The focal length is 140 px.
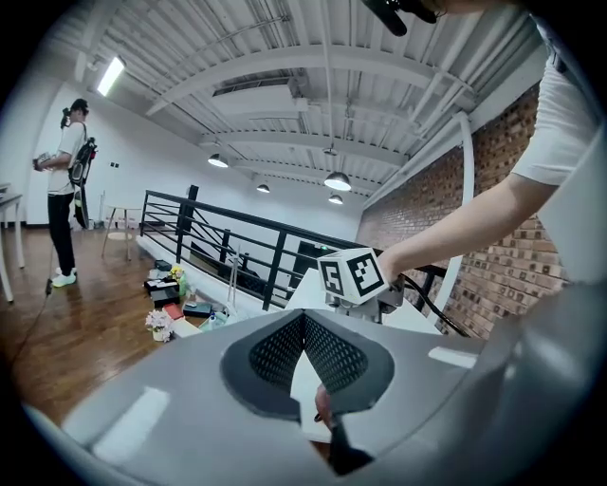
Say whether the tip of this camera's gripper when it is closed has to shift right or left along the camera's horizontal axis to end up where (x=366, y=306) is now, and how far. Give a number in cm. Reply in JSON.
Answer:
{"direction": "right", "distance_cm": 8.8}

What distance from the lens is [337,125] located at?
225.3cm

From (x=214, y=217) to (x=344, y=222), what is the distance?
189.23 inches

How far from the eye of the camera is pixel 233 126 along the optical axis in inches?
112.09

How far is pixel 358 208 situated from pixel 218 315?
529.3cm

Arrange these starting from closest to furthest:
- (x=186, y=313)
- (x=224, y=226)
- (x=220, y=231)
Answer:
(x=186, y=313) < (x=220, y=231) < (x=224, y=226)

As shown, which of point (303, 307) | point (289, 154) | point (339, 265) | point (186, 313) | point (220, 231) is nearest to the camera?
point (339, 265)

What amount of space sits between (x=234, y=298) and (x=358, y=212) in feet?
16.688

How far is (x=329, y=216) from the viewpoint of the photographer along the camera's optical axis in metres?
5.345

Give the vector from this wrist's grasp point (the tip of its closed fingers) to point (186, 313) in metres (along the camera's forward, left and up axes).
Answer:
(0.858, 1.031, -0.596)

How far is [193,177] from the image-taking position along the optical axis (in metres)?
3.632

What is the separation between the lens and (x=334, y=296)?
0.725 feet

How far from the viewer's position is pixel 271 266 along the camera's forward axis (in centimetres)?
129.7

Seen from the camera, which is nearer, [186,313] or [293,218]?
[186,313]

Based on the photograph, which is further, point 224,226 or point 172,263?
point 224,226

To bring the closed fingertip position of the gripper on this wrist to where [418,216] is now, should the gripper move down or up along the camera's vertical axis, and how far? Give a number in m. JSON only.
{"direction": "up", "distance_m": 0.384}

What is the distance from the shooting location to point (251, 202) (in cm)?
578.1

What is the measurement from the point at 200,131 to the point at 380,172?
5343mm

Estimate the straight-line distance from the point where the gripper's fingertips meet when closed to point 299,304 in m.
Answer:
0.373

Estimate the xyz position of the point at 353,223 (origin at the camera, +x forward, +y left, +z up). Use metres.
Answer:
(5.235, -1.898, 0.619)

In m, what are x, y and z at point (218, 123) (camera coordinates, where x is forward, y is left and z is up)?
(2.727, 2.145, 2.949)

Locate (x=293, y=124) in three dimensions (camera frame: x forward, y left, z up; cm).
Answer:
(252.1, 20.0, 240.8)

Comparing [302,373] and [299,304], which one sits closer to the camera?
[302,373]

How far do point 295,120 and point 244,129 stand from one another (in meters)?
1.513

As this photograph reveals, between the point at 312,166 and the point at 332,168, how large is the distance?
679 mm

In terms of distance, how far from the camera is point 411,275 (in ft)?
5.135

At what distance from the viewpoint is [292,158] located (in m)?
4.149
